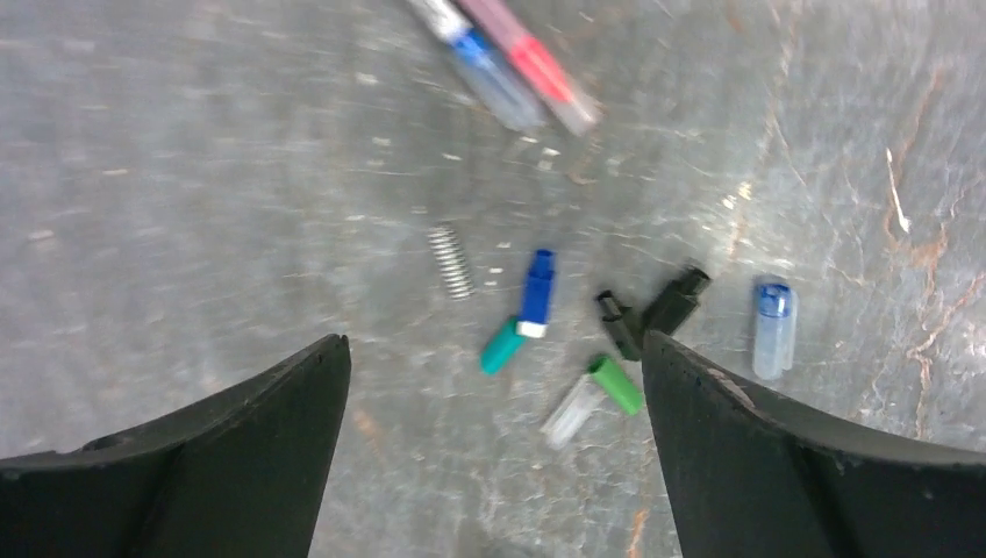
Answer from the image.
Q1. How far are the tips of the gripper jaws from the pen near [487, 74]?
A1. About 10.8 cm.

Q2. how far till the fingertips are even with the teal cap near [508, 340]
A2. The teal cap near [508, 340]: 5.1 cm.

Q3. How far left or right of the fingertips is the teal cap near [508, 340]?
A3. Approximately 0.6 cm to the right.

